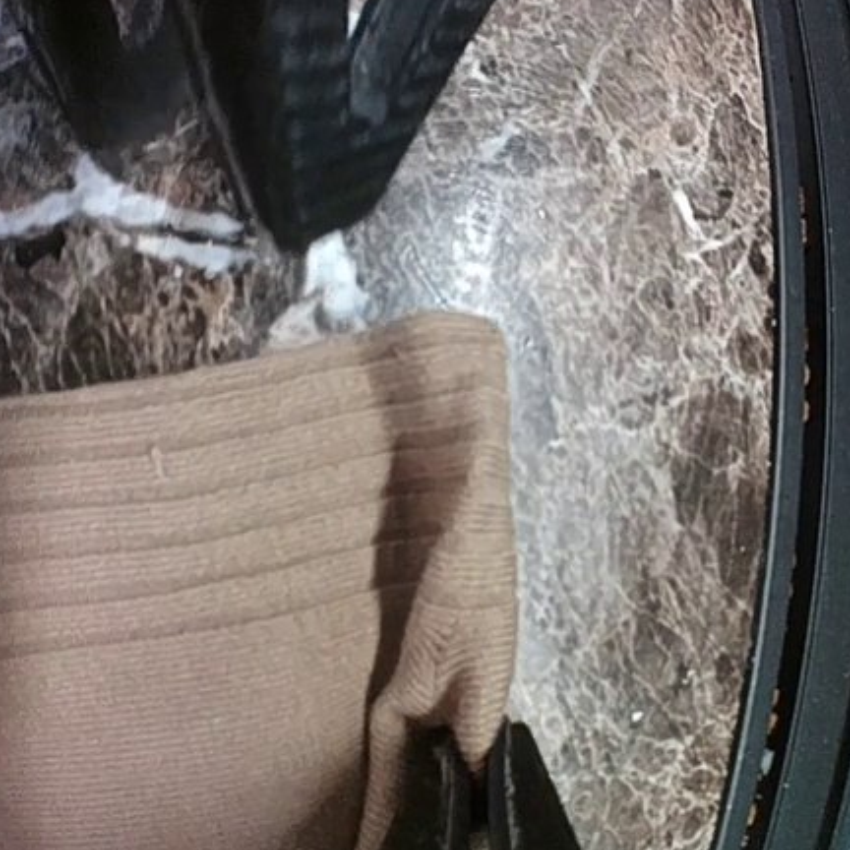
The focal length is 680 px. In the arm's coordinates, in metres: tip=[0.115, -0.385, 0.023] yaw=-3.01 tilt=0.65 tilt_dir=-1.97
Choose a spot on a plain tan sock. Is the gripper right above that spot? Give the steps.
Plain tan sock: at (162, 612)
Going straight down, the gripper lands at: (445, 717)
Offset right in the picture ≈ -0.044 m
Offset up in the picture ≈ 0.022 m
Picture right, in the arm's axes = (cos(yaw), sin(yaw)) = (cos(-3.01), sin(-3.01)) = (-0.991, -0.131)
Picture up, in the arm's axes = (-sin(yaw), cos(yaw)) = (0.131, -0.991)
Move = offset right * picture right + offset up * picture up = -0.044 * (-0.991, -0.131) + 0.022 * (0.131, -0.991) = (0.046, -0.016) m
Goal = tip + move = (0.115, -0.385) + (0.046, -0.016) = (0.161, -0.401) m
Length of the move = sqrt(0.046^2 + (-0.016)^2) = 0.049 m
Lined up (within 0.02 m)? 0.049 >= 0.02, so no
